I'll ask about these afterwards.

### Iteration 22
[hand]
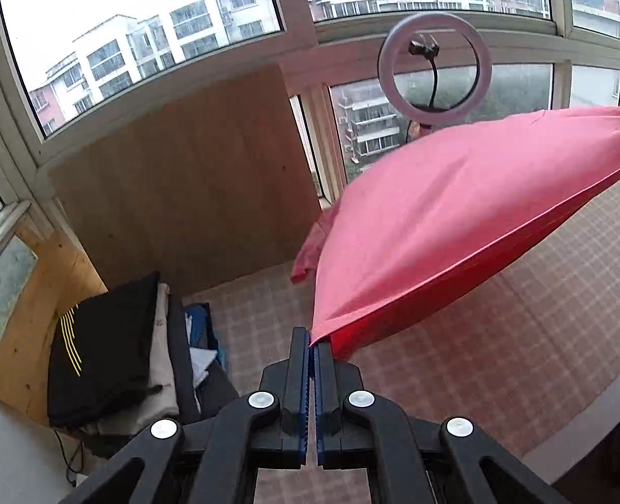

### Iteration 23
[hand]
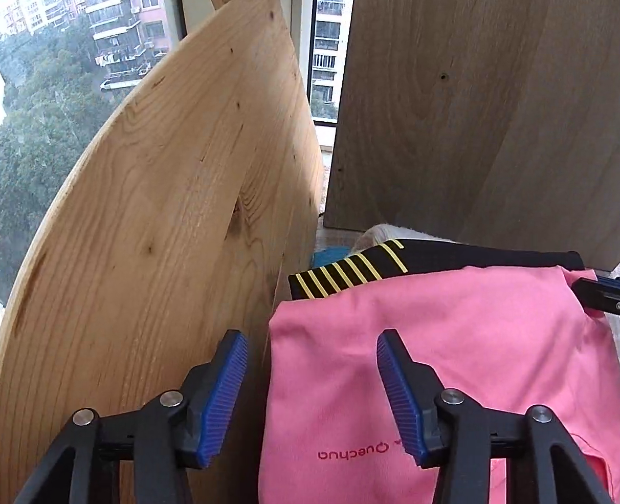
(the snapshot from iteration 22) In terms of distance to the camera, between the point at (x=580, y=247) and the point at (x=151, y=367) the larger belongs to the point at (x=580, y=247).
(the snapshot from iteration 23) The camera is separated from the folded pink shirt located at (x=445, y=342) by 12.7 cm.
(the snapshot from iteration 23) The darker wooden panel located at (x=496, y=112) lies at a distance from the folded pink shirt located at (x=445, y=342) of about 26.7 cm.
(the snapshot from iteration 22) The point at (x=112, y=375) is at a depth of 34.4 cm.
